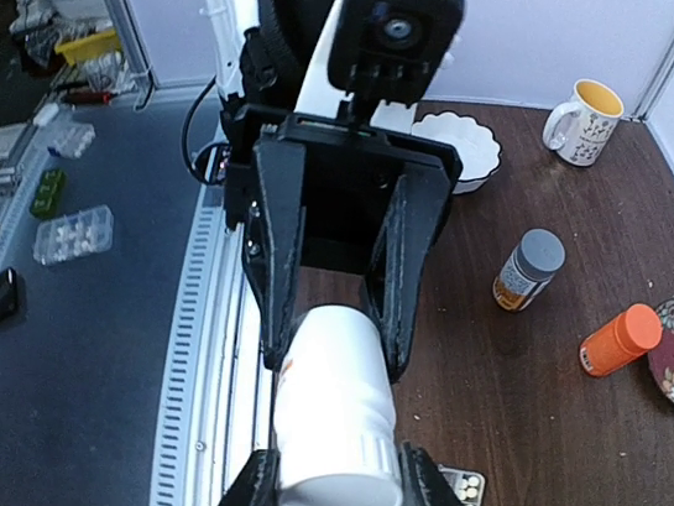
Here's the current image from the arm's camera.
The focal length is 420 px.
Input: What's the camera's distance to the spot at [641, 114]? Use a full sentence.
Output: The scene depth at the spot at [641, 114] is 70.7 centimetres.
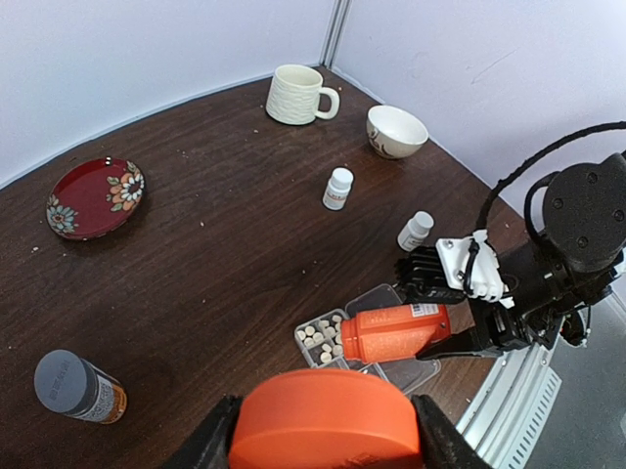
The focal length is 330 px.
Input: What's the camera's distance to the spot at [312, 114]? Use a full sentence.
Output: The scene depth at the spot at [312, 114] is 59.3 centimetres.
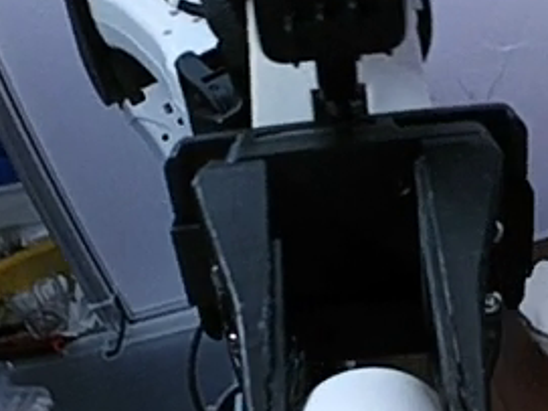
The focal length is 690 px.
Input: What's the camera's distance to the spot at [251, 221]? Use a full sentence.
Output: The scene depth at the spot at [251, 221] is 15.5 centimetres.
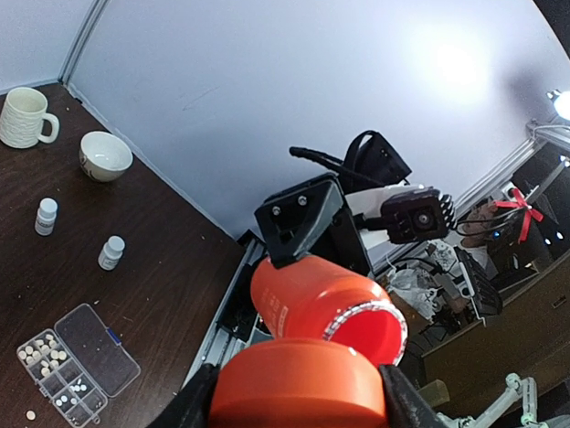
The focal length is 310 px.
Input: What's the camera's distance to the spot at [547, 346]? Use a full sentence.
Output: The scene depth at the spot at [547, 346] is 169.8 centimetres.
